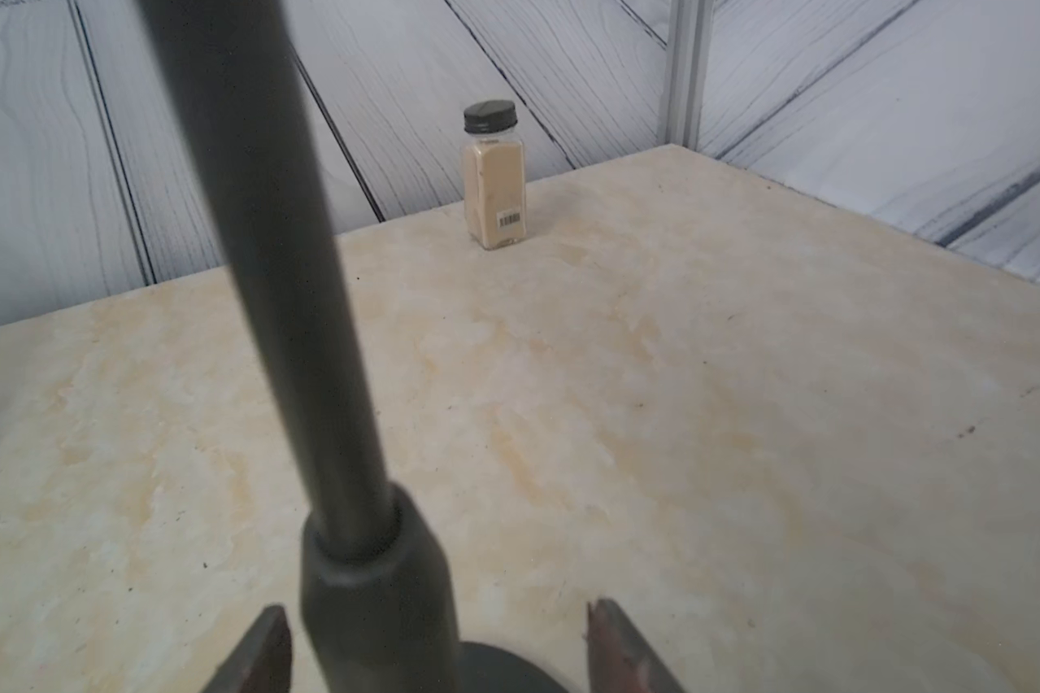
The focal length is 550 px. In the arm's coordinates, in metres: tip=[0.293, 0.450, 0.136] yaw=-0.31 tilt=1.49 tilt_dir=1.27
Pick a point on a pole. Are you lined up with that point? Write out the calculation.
Pole: pixel (262, 203)
Going straight down, the gripper lands at: (445, 613)
Gap right in the image ~ -0.009 m
Gap up in the image ~ -0.009 m, ignoring height (the point only appears above the landing spot because of the viewpoint)
Image right, in the arm's axes = (cos(yaw), sin(yaw)) = (cos(-0.31), sin(-0.31)) = (0.952, -0.305)
Image up, in the arm's axes = (-sin(yaw), cos(yaw)) = (0.305, 0.952)
Move = gap right * image right + gap up * image up = -0.009 * (0.952, -0.305) + (-0.009) * (0.305, 0.952) = (-0.011, -0.006) m
Target = tip + move = (0.293, 0.450) + (-0.011, -0.006) = (0.282, 0.444) m
Length of the move = sqrt((-0.011)**2 + (-0.006)**2) = 0.013 m
Lined up (within 0.02 m)? 0.013 < 0.02, so yes
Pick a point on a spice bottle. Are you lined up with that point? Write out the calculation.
Spice bottle: pixel (492, 179)
Going straight down, the gripper lands at: (445, 613)
Gap right in the image ~ 0.031 m
Gap up in the image ~ 0.370 m
Image right, in the arm's axes = (cos(yaw), sin(yaw)) = (cos(-0.31), sin(-0.31)) = (0.952, -0.305)
Image up, in the arm's axes = (-sin(yaw), cos(yaw)) = (0.305, 0.952)
Move = gap right * image right + gap up * image up = 0.031 * (0.952, -0.305) + 0.370 * (0.305, 0.952) = (0.142, 0.343) m
Target = tip + move = (0.293, 0.450) + (0.142, 0.343) = (0.435, 0.793) m
Length of the move = sqrt(0.142**2 + 0.343**2) = 0.371 m
Lined up (within 0.02 m)? 0.371 >= 0.02, so no
